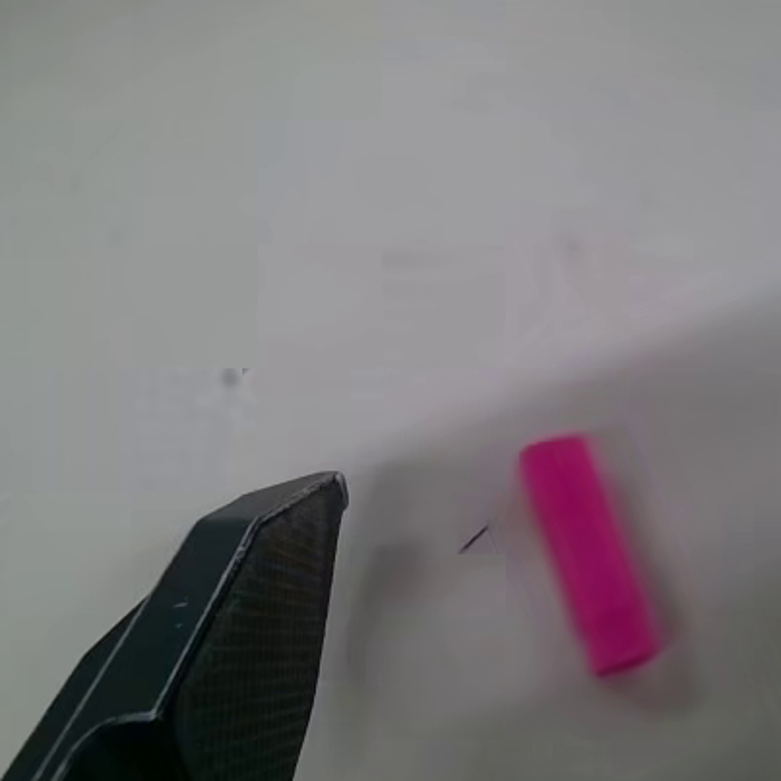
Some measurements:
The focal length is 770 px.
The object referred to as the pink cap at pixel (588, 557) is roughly 4 cm long.
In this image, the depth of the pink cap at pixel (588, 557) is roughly 11 cm.
